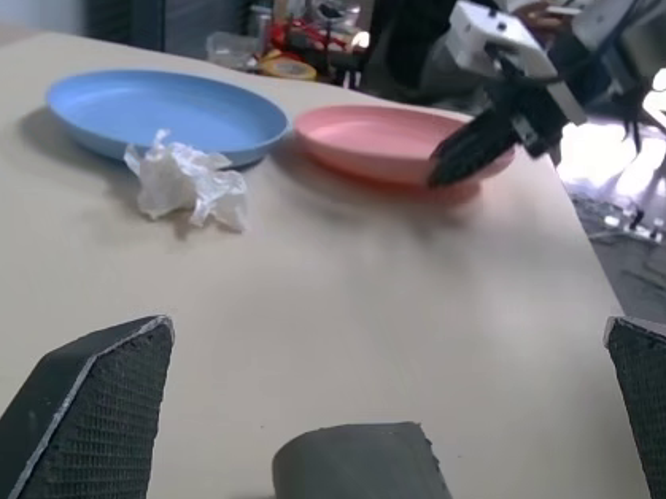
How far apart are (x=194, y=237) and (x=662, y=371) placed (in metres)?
0.33

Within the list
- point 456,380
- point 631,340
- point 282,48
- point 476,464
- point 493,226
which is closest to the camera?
point 631,340

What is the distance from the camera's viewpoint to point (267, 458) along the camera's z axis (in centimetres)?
24.2

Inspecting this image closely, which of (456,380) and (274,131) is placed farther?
(274,131)

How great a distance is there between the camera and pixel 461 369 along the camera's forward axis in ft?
1.03

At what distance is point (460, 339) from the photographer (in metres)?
0.34

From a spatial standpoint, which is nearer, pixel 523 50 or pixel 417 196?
pixel 523 50

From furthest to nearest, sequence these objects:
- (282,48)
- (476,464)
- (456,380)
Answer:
1. (282,48)
2. (456,380)
3. (476,464)

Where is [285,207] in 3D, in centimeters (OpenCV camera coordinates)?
(-3.3, -2.9, 44.5)

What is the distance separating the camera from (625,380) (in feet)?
0.31

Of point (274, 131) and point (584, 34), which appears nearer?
point (584, 34)

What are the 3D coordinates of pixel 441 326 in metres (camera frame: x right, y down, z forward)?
(0.060, 0.043, 0.346)

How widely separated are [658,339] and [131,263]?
0.31 metres

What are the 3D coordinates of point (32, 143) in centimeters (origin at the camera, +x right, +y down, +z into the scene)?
(-22.1, -7.8, 46.4)

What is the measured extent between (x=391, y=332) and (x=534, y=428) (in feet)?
0.29

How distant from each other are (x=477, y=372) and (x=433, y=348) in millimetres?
26

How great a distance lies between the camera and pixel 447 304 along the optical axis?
36.8cm

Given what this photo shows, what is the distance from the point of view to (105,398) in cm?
7.6

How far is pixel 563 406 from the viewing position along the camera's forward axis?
0.990 feet

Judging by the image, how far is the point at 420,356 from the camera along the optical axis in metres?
0.32

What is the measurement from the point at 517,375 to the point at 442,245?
0.450 feet

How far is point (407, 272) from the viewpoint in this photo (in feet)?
1.29

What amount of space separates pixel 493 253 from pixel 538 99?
108mm
